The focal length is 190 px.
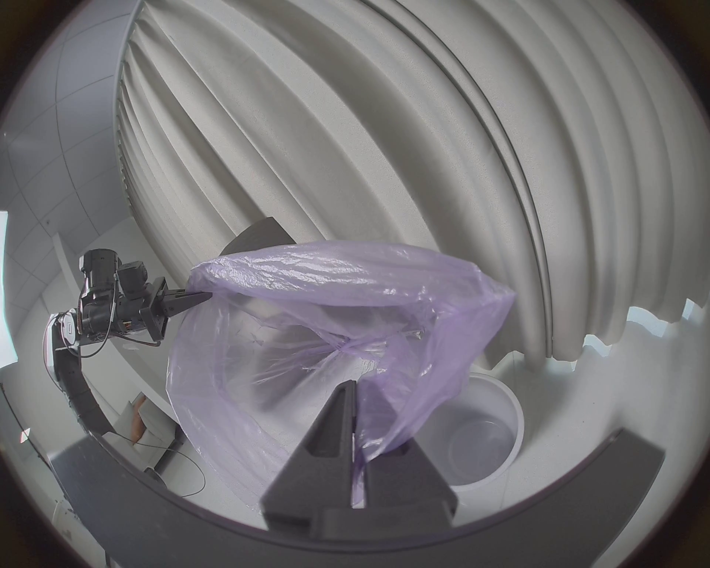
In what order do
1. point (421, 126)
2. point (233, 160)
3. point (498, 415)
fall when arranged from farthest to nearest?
point (233, 160) > point (498, 415) > point (421, 126)

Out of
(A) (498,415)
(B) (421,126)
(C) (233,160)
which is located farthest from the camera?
(C) (233,160)

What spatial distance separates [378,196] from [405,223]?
0.09m

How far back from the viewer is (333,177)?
403 mm

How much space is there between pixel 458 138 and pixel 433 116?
54 mm

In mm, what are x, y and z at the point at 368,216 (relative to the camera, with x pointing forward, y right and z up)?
(439, 34, 162)

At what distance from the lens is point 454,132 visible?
0.691 ft

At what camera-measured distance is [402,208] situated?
360mm

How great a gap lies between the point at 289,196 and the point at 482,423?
2.803 ft

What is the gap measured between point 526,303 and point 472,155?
30.4 centimetres

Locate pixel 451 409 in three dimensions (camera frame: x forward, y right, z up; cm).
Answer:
(38.4, 23.8, -30.5)

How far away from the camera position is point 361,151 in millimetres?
326

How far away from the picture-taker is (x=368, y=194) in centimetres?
42.1

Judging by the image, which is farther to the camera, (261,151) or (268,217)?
(268,217)

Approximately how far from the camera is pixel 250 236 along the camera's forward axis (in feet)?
2.08

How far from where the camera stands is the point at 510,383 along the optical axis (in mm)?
423

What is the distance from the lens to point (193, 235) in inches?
30.55

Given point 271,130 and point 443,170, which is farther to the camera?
point 271,130

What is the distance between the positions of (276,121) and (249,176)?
0.25 metres

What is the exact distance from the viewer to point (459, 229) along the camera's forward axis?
338mm

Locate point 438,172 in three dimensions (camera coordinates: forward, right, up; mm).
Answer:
(300, 153, 204)

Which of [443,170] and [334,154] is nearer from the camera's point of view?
[443,170]

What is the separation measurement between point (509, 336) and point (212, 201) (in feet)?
3.72
